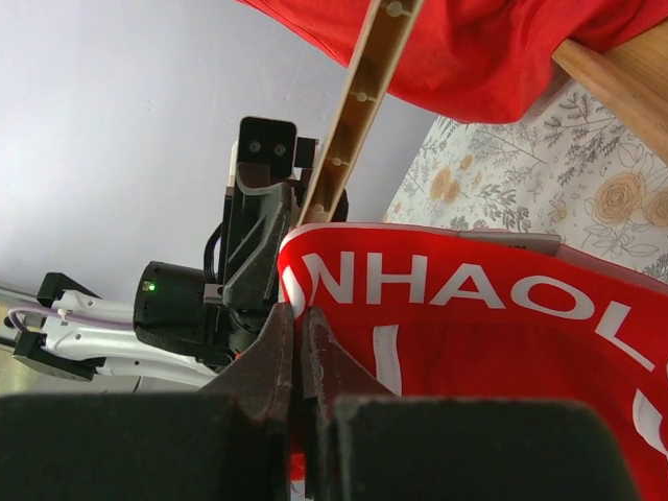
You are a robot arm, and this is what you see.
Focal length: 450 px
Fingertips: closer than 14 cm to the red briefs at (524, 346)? Yep.
